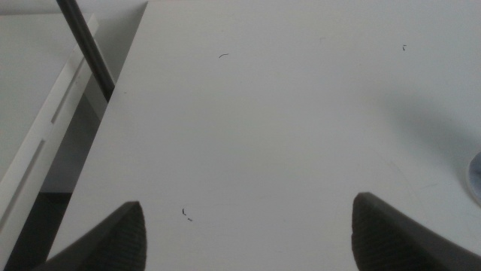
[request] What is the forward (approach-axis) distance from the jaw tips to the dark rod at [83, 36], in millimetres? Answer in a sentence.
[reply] The dark rod at [83, 36] lies ahead of the gripper tips, along the gripper axis, by 328 millimetres.
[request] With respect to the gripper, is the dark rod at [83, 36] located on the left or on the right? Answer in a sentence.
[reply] To reach the dark rod at [83, 36], the hand has to go left.
